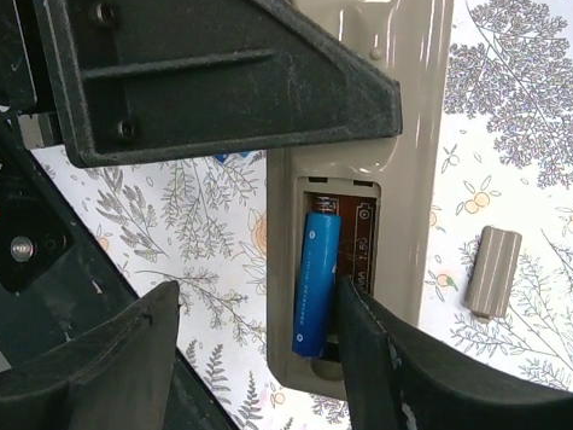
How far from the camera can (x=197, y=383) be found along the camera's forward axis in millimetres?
346

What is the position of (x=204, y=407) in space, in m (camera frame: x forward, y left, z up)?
(0.344, 0.061, -0.143)

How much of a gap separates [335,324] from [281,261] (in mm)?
26

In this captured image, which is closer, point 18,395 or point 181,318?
point 18,395

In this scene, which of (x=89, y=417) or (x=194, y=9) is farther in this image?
(x=194, y=9)

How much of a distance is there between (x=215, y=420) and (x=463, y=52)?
1.016ft

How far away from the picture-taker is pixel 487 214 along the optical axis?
0.315m

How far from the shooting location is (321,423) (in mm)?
328

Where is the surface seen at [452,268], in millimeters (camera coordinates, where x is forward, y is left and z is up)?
(318, -110, -36)

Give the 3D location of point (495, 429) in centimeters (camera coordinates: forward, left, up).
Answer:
(5.0, -2.2, -2.2)

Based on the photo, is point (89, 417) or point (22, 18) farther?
point (22, 18)

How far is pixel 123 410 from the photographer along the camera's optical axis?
8.7 centimetres

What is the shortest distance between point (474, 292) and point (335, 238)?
0.205 meters

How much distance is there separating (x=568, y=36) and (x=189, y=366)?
0.340 m

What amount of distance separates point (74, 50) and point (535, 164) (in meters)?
0.289

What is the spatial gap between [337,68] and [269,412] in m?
0.280

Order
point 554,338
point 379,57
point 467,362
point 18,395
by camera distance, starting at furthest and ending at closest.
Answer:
point 554,338 → point 379,57 → point 467,362 → point 18,395

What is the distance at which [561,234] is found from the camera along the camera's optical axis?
1.013ft

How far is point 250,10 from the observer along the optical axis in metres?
0.117

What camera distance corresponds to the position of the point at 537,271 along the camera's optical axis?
1.018 feet

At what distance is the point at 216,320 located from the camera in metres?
0.340

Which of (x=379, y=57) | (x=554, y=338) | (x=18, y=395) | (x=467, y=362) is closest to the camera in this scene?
(x=18, y=395)

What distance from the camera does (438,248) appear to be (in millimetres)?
319
